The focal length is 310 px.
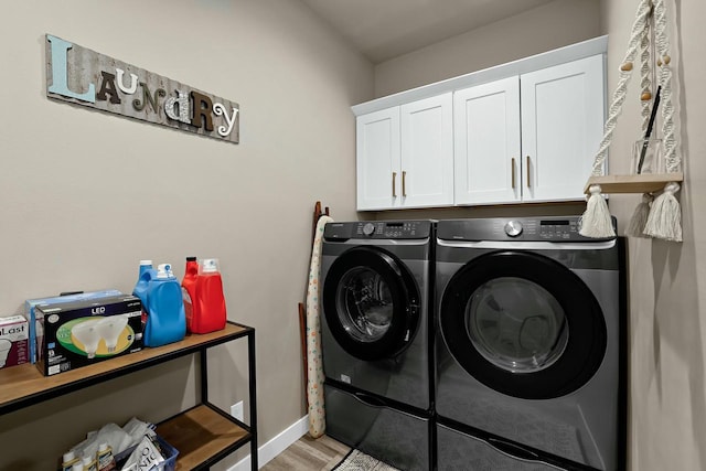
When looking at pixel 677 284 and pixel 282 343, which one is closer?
pixel 677 284

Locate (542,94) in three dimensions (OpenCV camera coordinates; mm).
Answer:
(1081, -807, 1791)

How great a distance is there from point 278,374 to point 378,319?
704 millimetres

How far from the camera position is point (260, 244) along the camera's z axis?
1.80m

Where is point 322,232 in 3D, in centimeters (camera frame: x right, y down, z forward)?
(-20, -2, 208)

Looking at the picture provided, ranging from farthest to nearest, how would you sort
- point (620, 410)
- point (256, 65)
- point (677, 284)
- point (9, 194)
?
point (256, 65) → point (620, 410) → point (9, 194) → point (677, 284)

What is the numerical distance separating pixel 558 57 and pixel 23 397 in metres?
2.57

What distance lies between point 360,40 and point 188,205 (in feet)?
6.31

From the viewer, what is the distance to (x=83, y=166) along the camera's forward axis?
3.78ft

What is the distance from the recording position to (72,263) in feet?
3.69

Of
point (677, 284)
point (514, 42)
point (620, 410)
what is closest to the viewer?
point (677, 284)

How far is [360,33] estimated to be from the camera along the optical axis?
2.39m

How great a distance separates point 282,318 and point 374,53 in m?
2.27

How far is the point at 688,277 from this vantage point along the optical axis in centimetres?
67

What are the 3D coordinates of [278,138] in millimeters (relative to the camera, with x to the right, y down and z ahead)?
(-453, -591, 1907)

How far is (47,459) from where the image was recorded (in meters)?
1.07

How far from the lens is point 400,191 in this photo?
2.31 metres

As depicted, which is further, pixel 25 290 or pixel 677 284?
pixel 25 290

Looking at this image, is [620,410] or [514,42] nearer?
[620,410]

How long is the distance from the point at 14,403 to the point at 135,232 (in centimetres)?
68

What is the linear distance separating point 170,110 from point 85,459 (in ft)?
4.32

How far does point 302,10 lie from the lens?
6.82 ft

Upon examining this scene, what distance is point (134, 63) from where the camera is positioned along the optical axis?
1.28 m
